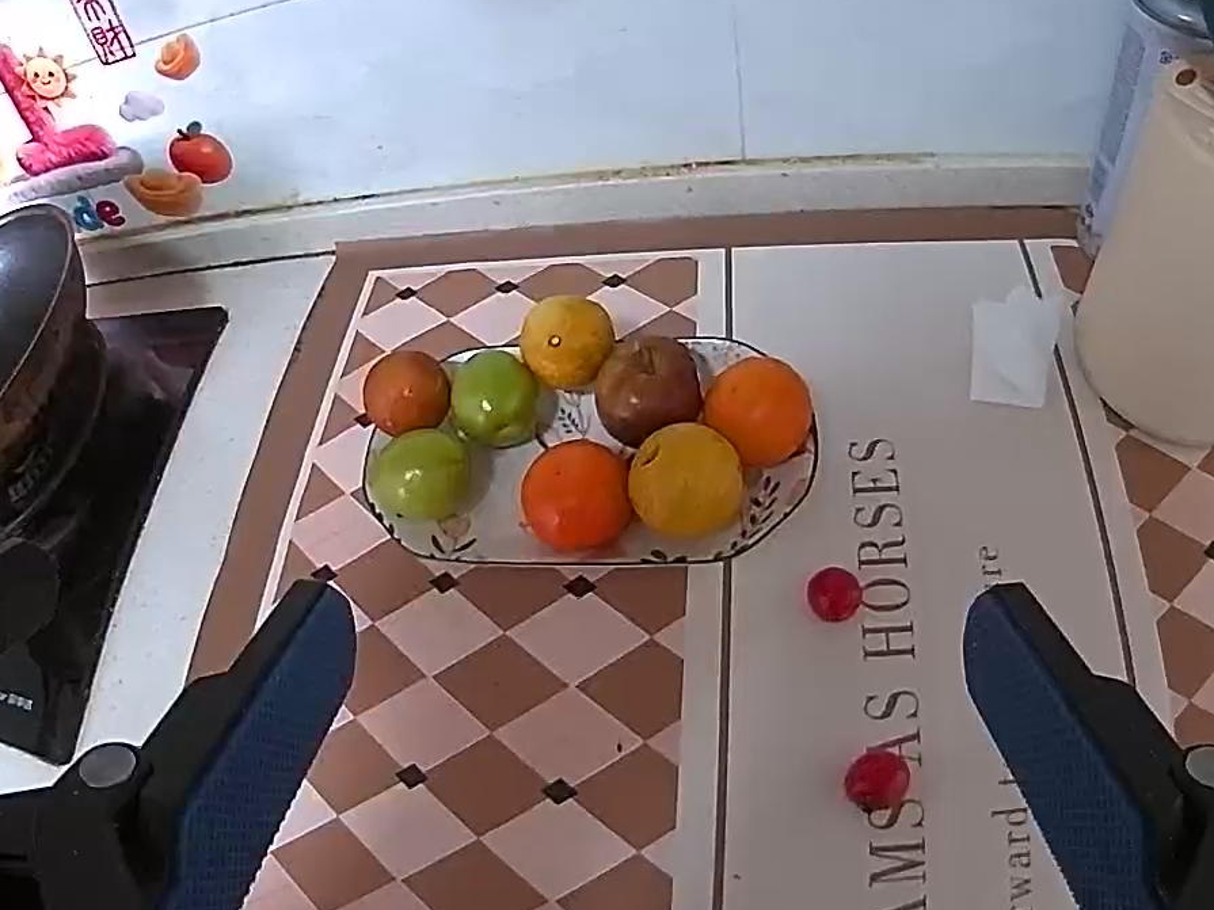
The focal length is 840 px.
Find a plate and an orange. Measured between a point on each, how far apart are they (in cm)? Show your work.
Plate: at (484, 532), depth ≈ 48.1 cm
Orange: at (756, 403), depth ≈ 45.7 cm
Offset across the image ≈ 17.4 cm
Depth offset = 48.1 - 45.7 = 2.4 cm
Straight-line distance = sqrt(offset across the image^2 + depth offset^2) = sqrt(17.4^2 + 2.4^2) = 17.6 cm
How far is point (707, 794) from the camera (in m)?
0.380
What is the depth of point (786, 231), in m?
0.624
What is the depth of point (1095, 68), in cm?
52.1
